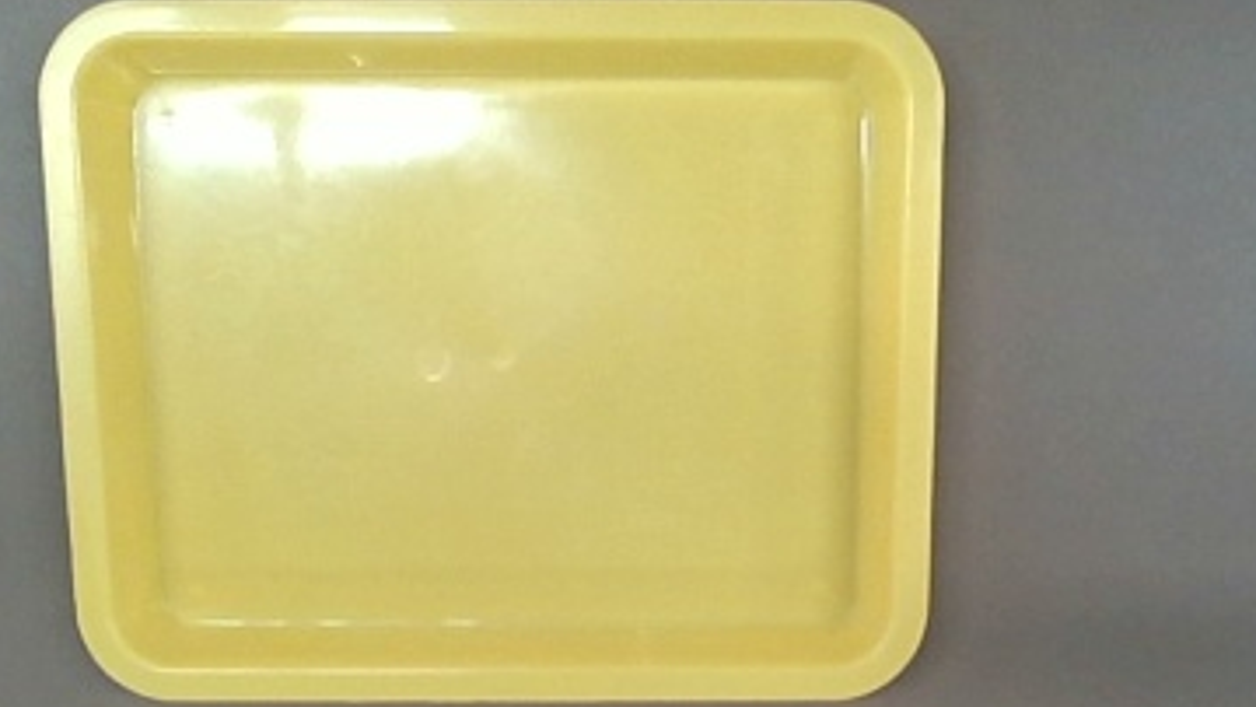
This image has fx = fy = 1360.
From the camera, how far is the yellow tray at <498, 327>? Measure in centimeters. Roughly 53.5 cm.
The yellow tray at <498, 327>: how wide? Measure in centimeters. Somewhere near 33.0 cm.
